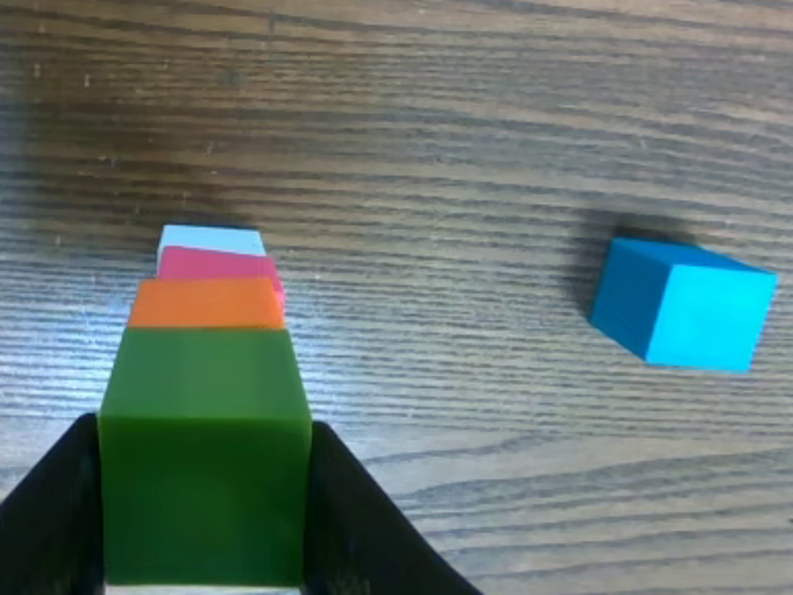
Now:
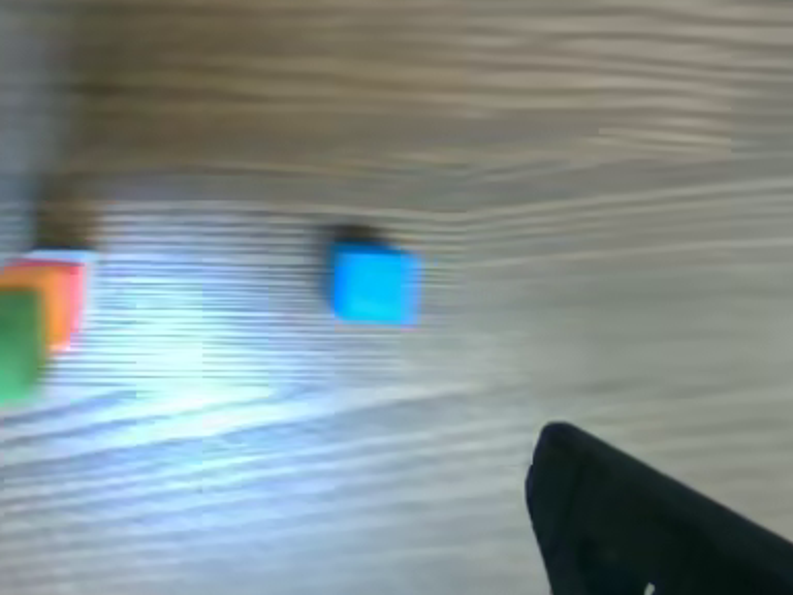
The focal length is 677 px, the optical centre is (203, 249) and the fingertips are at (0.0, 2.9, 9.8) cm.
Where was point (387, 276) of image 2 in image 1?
[737, 296]
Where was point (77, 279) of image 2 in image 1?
[267, 271]
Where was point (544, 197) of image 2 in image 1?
out of view
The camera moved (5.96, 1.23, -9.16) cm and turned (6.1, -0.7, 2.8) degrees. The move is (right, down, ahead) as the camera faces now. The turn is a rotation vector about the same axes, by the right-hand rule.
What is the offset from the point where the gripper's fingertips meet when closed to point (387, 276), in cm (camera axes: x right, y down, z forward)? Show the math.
Same point in image 1: (737, 296)
Lens distortion: small
Corrected for the turn = (737, 296) rotated by (-6.1, 0.7, -2.8) degrees = (760, 343)
Disparity in x = 760 − 387 = 373 px
Pixels from centre = 760 − 203 = 557 px
Depth = (focal length × move right − pixels from centre × move ahead) / disparity = (677 × 5.96 − 557 × (-9.16)) / 373 = (4034.92 − (-5102.12)) / 373 = 9137.04 / 373 = 24.5 cm
Right of the camera = (x − centre x) × depth / focal length = (387 − 203) × 24.5 / 677 = 6.7 cm
Down from the camera = (y − centre y) × depth / focal length = (276 − 249) × 24.5 / 677 = 1.0 cm
From the fingertips = (right, down, depth) − fingertips = (6.7, 1.0, 24.5) − (0.0, 2.9, 9.8) = (6.7, -1.9, 14.7) cm
If I closed now, would that point be between the fingertips? no
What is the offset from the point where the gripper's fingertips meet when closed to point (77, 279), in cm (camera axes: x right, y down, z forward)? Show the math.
Same point in image 1: (267, 271)
Lens distortion: small
Corrected for the turn = (267, 271) rotated by (-6.1, 0.7, -2.8) degrees = (279, 340)
Disparity in x = 279 − 77 = 202 px
Pixels from centre = 279 − 203 = 76 px
Depth = (focal length × move right − pixels from centre × move ahead) / disparity = (677 × 5.96 − 76 × (-9.16)) / 202 = (4034.92 − (-696.16)) / 202 = 4731.08 / 202 = 23.4 cm
Right of the camera = (x − centre x) × depth / focal length = (77 − 203) × 23.4 / 677 = -4.4 cm
Down from the camera = (y − centre y) × depth / focal length = (279 − 249) × 23.4 / 677 = 1.0 cm
From the fingertips = (right, down, depth) − fingertips = (-4.4, 1.0, 23.4) − (0.0, 2.9, 9.8) = (-4.4, -1.9, 13.6) cm
If I closed now, would that point be between the fingertips? no
